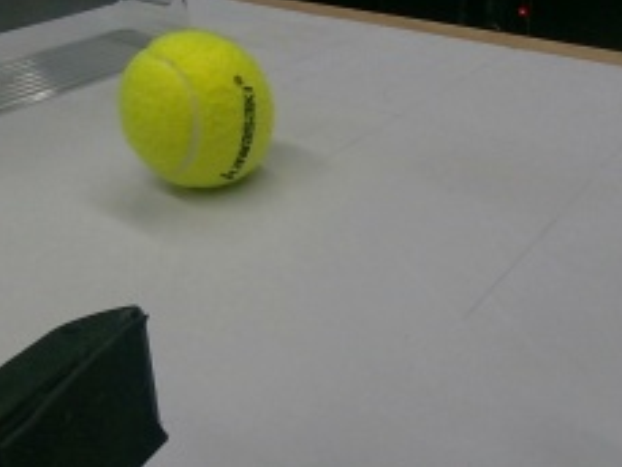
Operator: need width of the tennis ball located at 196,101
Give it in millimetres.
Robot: 62
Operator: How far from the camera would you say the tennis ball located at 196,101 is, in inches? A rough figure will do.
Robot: 9
